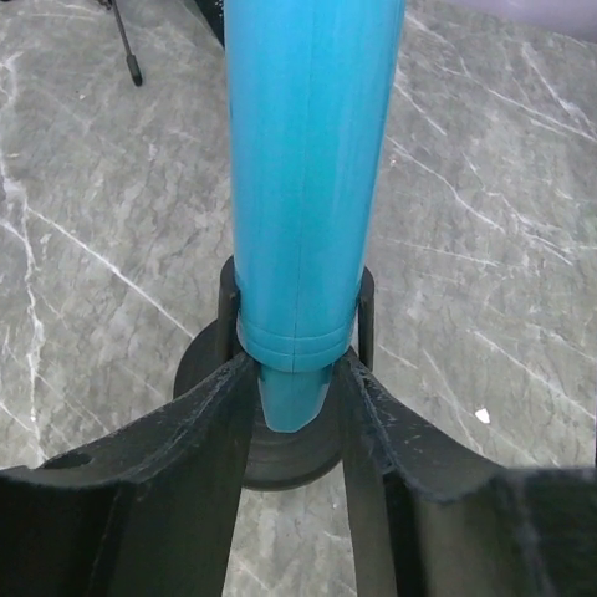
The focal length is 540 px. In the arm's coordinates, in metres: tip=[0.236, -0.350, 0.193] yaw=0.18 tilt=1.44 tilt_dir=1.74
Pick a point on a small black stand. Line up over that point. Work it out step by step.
Small black stand: at (290, 457)
Where the gripper would land: (291, 364)
Offset right in the picture ≈ 0.005 m
Offset up in the picture ≈ 0.021 m (measured parallel to the ground, though from here the point appears below the landing spot)
Picture right, in the arm's axes = (cos(yaw), sin(yaw)) = (cos(0.18), sin(0.18)) = (0.984, 0.179)
Picture up, in the arm's axes = (-sin(yaw), cos(yaw)) = (-0.179, 0.984)
Move = offset right × picture right + offset up × picture up = 0.005 × (0.984, 0.179) + 0.021 × (-0.179, 0.984) = (0.001, 0.022) m
Target = tip + move = (0.236, -0.350) + (0.001, 0.022) = (0.237, -0.328) m
Length of the move = √(0.001² + 0.022²) = 0.022 m
Lined up already (within 0.02 m)? 0.022 ≥ 0.02, so no
